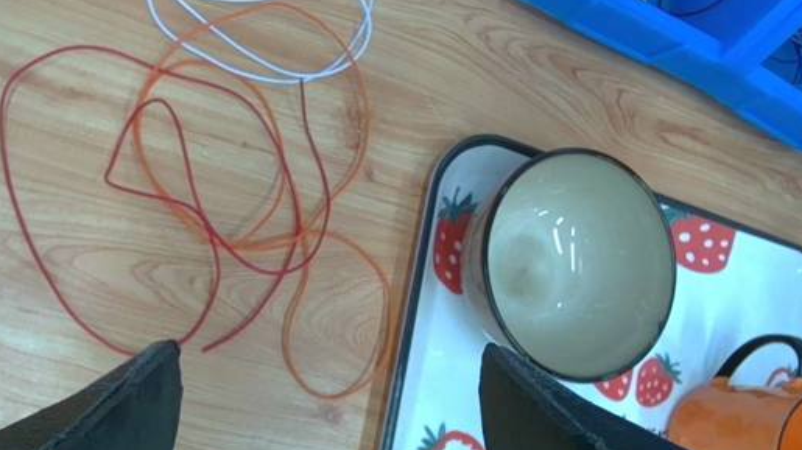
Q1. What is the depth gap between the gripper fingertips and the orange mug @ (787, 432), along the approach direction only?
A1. Roughly 11.6 centimetres.

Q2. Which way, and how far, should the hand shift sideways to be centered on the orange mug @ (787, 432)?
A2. 28.9 centimetres to the right, roughly.

